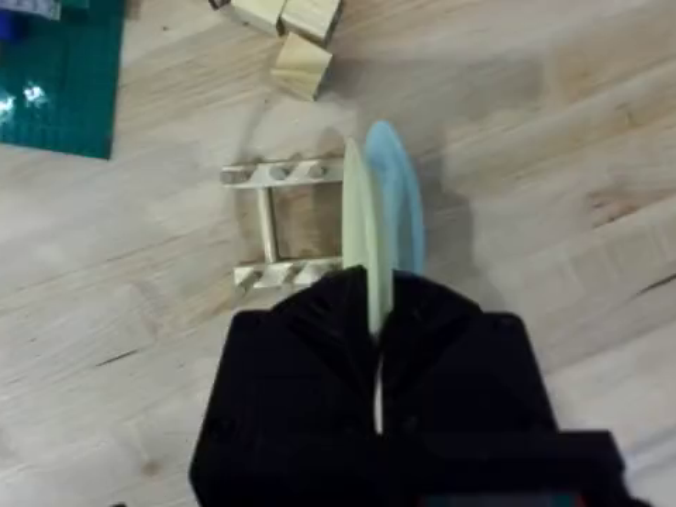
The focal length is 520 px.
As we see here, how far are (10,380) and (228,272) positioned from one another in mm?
170

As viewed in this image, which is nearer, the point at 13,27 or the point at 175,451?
the point at 13,27

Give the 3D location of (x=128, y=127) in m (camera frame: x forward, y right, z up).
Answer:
(0.357, -0.141, 0.085)

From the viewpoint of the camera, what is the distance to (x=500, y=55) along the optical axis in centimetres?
35.3

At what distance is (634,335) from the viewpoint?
0.377m

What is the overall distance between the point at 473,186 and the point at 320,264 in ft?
0.403

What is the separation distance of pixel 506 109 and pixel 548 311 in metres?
0.152

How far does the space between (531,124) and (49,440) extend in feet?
1.346

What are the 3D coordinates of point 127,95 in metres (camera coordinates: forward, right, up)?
(0.355, -0.141, 0.107)

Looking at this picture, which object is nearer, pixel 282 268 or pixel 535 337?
pixel 282 268

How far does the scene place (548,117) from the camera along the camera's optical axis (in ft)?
1.175

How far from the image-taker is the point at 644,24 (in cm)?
35.1

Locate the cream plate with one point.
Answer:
(358, 213)

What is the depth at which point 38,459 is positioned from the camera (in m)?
0.384

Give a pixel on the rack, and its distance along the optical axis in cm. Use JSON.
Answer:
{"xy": [285, 227], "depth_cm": 36.4}

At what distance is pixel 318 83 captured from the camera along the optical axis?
32.9cm

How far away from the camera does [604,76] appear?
0.355 m

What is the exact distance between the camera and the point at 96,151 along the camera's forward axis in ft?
1.172
